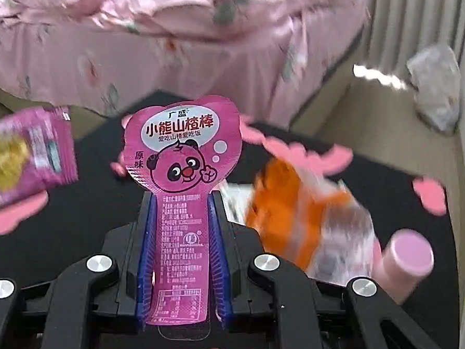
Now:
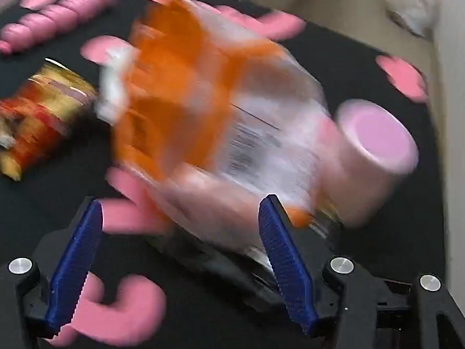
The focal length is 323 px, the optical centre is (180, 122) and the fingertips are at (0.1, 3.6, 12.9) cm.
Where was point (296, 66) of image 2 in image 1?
[359, 207]
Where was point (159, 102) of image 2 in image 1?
[271, 236]
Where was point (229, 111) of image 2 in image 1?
[316, 241]
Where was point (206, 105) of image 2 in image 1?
[302, 238]
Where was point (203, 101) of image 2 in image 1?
[300, 235]
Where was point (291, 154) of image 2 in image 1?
[353, 268]
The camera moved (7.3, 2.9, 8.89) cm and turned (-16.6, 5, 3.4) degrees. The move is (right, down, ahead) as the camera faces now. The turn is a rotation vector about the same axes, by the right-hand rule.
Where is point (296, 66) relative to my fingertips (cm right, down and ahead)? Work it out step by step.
Match in image 1: (359, 207)
Lens distortion: too large to triangulate
Estimated depth: about 21.0 cm
Right of the camera: about 8.1 cm
Down from the camera: about -3.9 cm
Offset = (right, down, depth) - fingertips = (8.1, -3.9, 21.0) - (0.1, 3.6, 12.9) = (8.0, -7.5, 8.1) cm
If I closed now, would that point be between the fingertips? no
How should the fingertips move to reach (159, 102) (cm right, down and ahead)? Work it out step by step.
Match in image 1: (271, 236)
Lens distortion: too large to triangulate
Estimated depth: about 19.3 cm
Right of the camera = (x - centre x) * depth / focal length = (159 - 180) * 19.3 / 323 = -1.3 cm
Down from the camera = (y - centre y) * depth / focal length = (102 - 122) * 19.3 / 323 = -1.2 cm
Offset = (right, down, depth) - fingertips = (-1.3, -1.2, 19.3) - (0.1, 3.6, 12.9) = (-1.4, -4.8, 6.4) cm
If I closed now, would that point be between the fingertips? no
